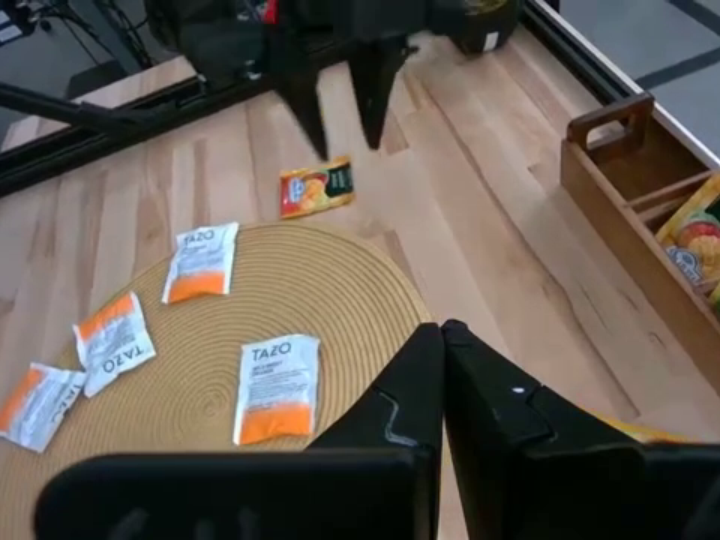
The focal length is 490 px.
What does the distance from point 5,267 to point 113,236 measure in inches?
5.26

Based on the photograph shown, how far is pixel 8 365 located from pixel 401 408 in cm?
53.7

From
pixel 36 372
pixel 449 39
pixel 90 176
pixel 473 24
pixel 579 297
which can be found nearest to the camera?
pixel 579 297

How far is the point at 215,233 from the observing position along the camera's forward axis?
0.493 meters

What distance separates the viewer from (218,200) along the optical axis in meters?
0.533

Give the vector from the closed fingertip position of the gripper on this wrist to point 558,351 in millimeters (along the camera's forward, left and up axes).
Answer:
(219, -117, -39)

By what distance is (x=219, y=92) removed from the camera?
2.070ft

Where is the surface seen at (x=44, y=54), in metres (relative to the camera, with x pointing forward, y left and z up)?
(2.864, 1.759, 1.205)

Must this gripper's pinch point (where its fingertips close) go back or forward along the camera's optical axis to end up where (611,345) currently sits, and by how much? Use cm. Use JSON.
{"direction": "forward", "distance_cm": 20.9}

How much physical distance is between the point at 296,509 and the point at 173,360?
0.420 meters

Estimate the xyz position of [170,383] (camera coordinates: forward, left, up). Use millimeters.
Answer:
(411, 153, -92)

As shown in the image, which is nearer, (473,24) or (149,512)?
(149,512)

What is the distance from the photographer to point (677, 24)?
1706 mm

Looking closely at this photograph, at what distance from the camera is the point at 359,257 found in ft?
1.404

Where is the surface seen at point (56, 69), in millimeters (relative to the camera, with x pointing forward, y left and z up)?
(2722, 1611, 1068)

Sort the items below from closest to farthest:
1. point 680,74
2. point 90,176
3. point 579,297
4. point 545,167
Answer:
point 579,297 → point 545,167 → point 90,176 → point 680,74

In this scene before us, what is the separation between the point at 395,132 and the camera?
51.1 cm

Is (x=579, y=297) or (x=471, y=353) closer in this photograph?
(x=471, y=353)

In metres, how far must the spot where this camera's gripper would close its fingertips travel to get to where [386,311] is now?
0.280

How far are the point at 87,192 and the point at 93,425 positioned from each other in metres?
0.322

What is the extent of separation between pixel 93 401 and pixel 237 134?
32.9 cm

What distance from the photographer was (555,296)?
1.150 feet

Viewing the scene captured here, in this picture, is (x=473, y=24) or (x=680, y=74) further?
(x=680, y=74)

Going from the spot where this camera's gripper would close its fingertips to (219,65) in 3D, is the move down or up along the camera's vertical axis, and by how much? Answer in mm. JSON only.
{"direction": "up", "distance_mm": 131}

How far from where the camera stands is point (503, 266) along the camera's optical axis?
0.379 m

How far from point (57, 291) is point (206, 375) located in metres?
0.228

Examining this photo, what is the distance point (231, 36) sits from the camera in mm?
275
